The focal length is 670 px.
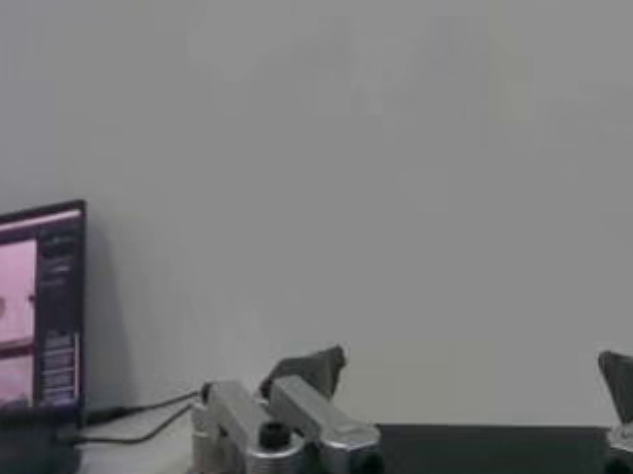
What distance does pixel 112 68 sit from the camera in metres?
0.842

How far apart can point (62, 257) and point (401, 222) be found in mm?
390

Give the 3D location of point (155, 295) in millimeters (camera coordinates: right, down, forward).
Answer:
(-179, 66, 829)

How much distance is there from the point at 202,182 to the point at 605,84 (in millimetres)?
459

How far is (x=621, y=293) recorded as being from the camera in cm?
63.1

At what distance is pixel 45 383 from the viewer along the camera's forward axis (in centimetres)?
80.1

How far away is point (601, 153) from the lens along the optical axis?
63.2 centimetres

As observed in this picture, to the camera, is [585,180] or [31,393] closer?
[585,180]

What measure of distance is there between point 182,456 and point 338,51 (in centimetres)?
42.9

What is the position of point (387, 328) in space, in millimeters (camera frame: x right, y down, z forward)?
(78, 98, 726)

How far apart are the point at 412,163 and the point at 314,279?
167 mm

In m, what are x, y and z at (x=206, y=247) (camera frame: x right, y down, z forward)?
(-0.120, 0.010, 0.803)

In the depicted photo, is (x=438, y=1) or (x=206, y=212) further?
(x=206, y=212)

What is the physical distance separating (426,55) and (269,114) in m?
0.189

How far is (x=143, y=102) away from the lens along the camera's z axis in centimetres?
82.8

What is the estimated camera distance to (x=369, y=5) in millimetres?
718

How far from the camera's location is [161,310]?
2.715ft

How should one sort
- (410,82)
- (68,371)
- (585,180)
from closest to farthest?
(585,180) < (410,82) < (68,371)

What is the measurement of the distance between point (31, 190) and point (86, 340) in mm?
195

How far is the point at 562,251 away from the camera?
651 mm

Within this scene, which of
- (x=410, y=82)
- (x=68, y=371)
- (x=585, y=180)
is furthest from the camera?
(x=68, y=371)

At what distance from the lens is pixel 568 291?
65.1cm

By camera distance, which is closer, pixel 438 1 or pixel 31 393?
pixel 438 1
